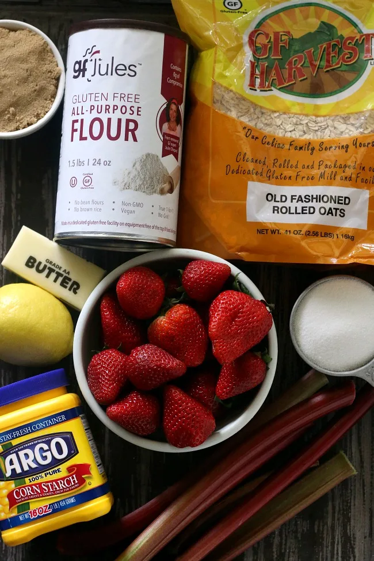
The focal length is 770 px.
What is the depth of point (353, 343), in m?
0.639
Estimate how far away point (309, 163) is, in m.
0.627
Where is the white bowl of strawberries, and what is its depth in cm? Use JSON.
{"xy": [175, 351], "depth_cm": 59.6}
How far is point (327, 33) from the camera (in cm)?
62.2
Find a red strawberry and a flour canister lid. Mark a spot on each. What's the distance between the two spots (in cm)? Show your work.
Red strawberry: pixel (236, 324), depth ≈ 57.7 cm
Flour canister lid: pixel (129, 25), depth ≈ 58.8 cm
Offset in the image plane ≈ 24.3 cm
Depth offset = 58.8 - 57.7 = 1.1 cm
Straight-line distance = √(offset in the image plane² + depth offset²) = √(24.3² + 1.1²) = 24.3 cm
